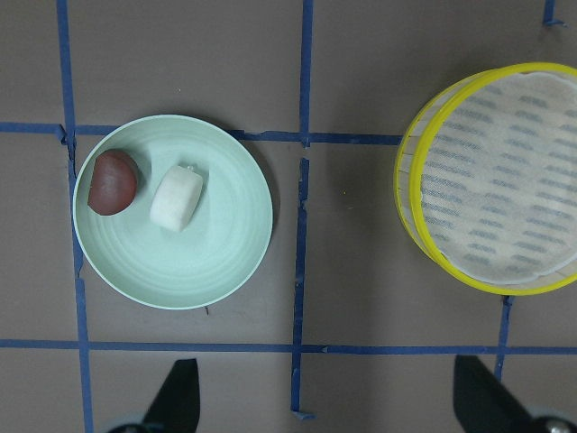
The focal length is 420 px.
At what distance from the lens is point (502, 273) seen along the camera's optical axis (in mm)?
436

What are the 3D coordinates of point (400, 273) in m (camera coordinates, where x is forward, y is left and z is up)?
(0.471, -0.124, -0.063)

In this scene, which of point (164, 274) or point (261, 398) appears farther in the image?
point (261, 398)

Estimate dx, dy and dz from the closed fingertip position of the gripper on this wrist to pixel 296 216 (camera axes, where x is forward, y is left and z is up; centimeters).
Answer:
(29.6, 0.7, 6.0)

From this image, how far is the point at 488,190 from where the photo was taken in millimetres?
427

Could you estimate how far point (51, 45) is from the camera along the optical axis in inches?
16.33

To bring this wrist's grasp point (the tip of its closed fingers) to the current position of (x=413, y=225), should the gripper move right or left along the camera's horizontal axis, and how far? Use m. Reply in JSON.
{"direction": "right", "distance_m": 0.107}

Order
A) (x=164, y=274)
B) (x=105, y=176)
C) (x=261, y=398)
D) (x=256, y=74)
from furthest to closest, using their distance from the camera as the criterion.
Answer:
(x=261, y=398) → (x=164, y=274) → (x=256, y=74) → (x=105, y=176)

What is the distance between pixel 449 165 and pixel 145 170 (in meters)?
0.31

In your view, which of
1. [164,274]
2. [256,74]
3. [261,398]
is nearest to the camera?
[256,74]

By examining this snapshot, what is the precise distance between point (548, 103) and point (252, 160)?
29.9 cm

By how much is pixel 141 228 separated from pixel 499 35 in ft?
1.39

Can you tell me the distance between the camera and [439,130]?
41.1cm

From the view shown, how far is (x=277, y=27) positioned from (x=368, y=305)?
1.028 ft

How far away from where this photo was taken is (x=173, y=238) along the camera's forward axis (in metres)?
0.45

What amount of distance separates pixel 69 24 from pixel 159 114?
0.391 feet

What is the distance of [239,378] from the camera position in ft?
1.60

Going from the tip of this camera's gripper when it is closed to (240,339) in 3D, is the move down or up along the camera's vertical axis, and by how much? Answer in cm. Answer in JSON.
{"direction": "down", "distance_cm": 8.2}

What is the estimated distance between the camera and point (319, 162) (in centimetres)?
44.6

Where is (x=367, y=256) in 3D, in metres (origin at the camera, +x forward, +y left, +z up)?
(0.466, -0.085, -0.043)

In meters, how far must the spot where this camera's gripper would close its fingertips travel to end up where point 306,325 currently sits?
0.33

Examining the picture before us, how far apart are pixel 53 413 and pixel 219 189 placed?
0.33 m

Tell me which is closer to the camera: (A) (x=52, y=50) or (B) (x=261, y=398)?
(A) (x=52, y=50)

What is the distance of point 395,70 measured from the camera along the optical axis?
1.412 feet

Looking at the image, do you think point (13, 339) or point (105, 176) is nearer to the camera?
point (105, 176)

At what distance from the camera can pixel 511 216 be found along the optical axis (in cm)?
43.3

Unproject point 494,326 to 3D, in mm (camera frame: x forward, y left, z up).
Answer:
(487, -237, -126)
